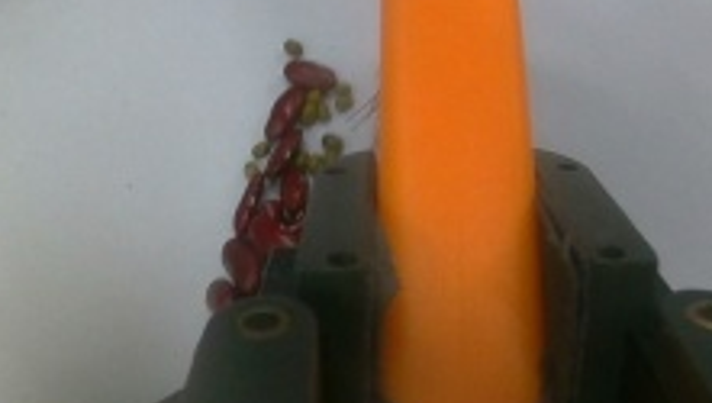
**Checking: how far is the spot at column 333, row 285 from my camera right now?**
72 mm from the camera.

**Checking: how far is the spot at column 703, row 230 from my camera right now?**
168 mm from the camera.

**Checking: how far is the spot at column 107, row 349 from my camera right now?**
172 mm from the camera.

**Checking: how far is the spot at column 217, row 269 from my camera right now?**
177 mm from the camera.

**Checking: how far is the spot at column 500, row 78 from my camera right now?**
81 mm from the camera.

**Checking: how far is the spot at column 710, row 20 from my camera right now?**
190 mm from the camera.

